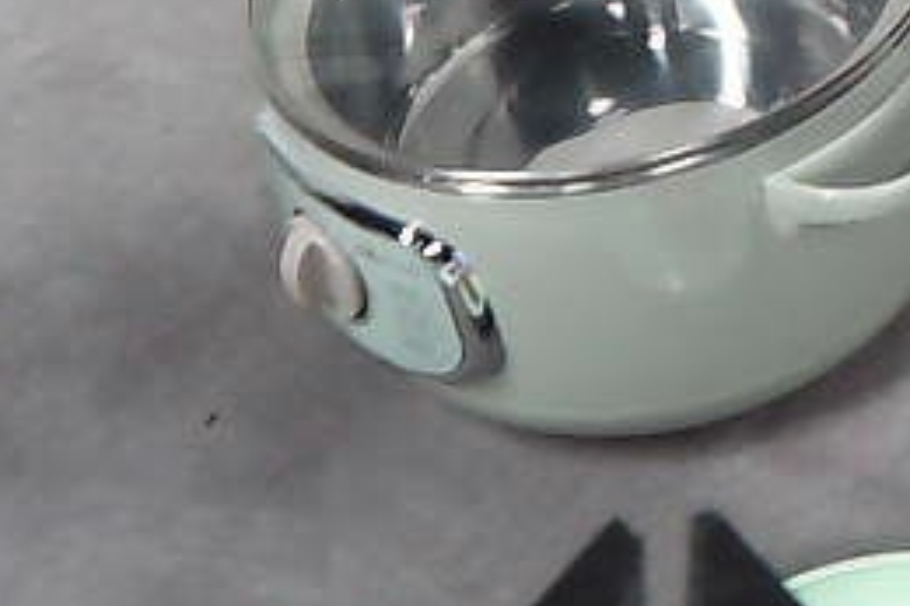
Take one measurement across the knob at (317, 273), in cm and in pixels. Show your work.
Real size ~ 3.4 cm
Edges: (284, 241), (359, 315)
Size in pixels = sqrt((359 - 284)**2 + (315 - 241)**2) = 105 px
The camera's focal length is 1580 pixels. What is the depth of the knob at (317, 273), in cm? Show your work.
Distance = focal length * real size / size in pixels = 1580 * 3.4 / 105 = 51.2 cm
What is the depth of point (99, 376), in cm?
61.9
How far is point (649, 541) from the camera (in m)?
0.526
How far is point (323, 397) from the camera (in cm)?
59.3
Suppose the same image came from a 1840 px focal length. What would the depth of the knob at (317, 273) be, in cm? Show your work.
Distance = focal length * real size / size in pixels = 1840 * 3.4 / 105 = 59.6 cm
